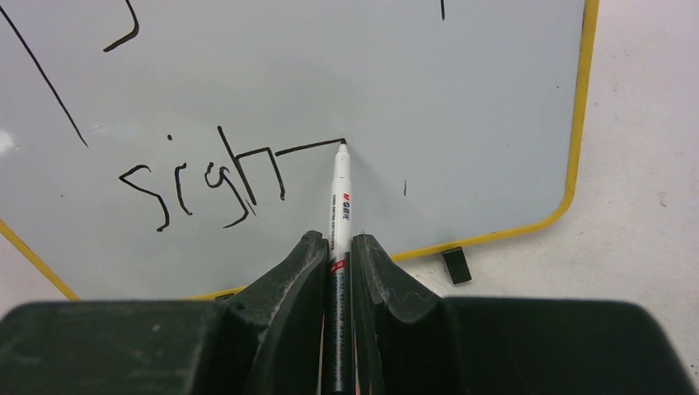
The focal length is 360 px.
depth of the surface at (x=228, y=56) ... 17.1 cm
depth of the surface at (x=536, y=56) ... 17.7 cm
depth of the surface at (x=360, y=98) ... 18.5 cm
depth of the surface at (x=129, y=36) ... 16.4 cm
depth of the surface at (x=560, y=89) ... 18.7 cm
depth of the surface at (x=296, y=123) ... 19.1 cm
